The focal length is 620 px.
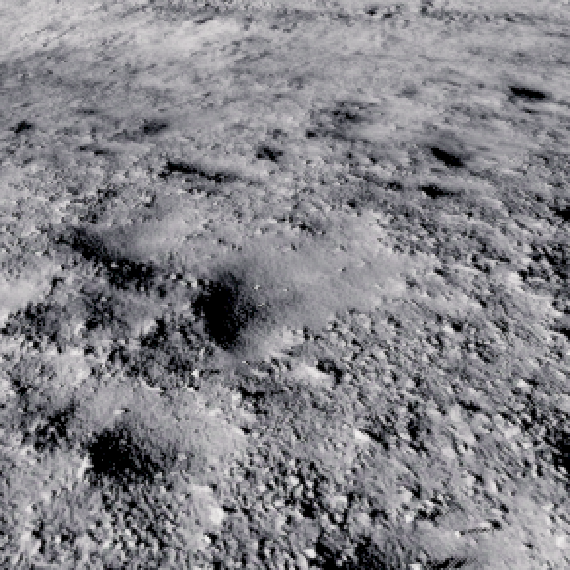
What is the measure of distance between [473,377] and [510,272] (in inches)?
53.6

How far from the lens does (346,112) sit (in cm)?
948

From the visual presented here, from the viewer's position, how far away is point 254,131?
854 cm

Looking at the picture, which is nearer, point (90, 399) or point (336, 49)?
point (90, 399)

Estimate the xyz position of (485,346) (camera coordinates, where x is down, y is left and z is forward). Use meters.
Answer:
(0.34, -1.08, 3.29)

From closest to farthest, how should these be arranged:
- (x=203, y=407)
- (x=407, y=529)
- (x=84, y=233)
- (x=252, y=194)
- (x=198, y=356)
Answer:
(x=407, y=529)
(x=203, y=407)
(x=198, y=356)
(x=84, y=233)
(x=252, y=194)

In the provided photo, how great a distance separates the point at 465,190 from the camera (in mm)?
5811

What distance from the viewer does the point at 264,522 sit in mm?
2237

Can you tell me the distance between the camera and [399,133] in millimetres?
8063

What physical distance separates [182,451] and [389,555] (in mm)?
1022

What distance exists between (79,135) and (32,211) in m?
3.16

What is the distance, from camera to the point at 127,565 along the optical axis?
210 centimetres

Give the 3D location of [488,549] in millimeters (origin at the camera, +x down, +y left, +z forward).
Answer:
(927, -713, 2039)

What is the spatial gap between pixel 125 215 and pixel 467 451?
4.00 metres

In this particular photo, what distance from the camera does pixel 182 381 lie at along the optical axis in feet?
10.4

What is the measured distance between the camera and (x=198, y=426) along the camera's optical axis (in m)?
2.80

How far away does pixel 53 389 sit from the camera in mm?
3168

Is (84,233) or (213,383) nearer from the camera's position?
(213,383)

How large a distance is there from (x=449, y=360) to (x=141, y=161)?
5.19 meters

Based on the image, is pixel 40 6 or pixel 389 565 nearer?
pixel 389 565

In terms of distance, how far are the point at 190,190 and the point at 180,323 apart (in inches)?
109

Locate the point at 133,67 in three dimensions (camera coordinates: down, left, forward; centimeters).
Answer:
(-457, 322, 1449)

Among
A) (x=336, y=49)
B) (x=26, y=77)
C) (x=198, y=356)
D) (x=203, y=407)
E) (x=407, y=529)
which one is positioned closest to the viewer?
(x=407, y=529)
